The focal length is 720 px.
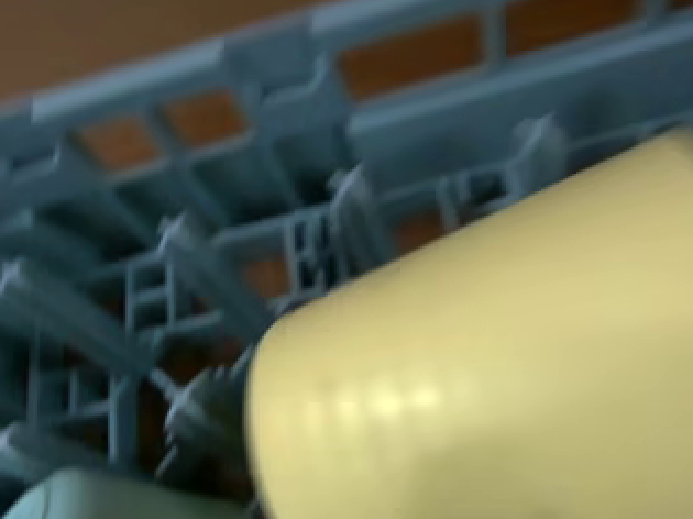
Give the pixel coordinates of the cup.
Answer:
(540,405)

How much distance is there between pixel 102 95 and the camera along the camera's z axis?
0.763ft

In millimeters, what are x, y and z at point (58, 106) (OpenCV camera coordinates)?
(-93, -49, 235)

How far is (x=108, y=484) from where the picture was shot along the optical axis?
17.5cm

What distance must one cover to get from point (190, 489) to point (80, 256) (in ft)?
0.36

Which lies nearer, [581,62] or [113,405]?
[581,62]

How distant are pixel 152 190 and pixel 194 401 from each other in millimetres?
111

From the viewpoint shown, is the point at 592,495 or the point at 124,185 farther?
the point at 124,185

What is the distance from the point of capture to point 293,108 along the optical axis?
0.810ft

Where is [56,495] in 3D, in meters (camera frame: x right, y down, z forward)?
(-0.070, 0.057, 0.169)

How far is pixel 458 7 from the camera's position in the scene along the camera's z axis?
22.1 cm

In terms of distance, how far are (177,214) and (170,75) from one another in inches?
2.88

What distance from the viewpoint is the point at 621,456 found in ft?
0.34

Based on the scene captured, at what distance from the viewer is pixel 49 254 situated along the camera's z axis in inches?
11.42

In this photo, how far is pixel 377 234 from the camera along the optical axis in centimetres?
21.2

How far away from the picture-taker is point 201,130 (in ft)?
0.87

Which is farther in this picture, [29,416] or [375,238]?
[29,416]

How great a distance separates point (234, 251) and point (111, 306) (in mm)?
58
